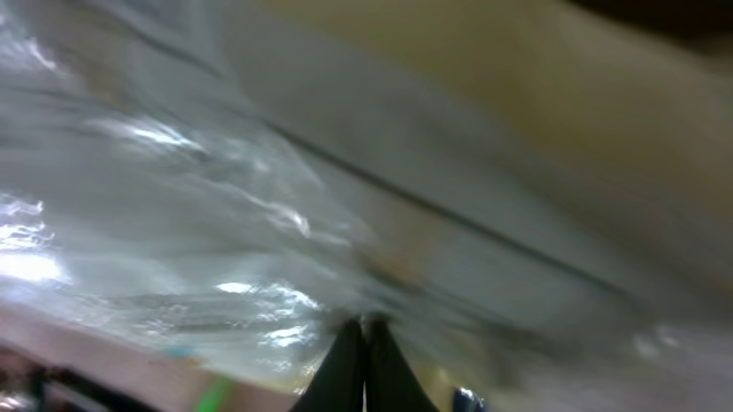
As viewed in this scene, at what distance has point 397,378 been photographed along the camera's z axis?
64 millimetres

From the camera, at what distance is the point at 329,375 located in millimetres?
65
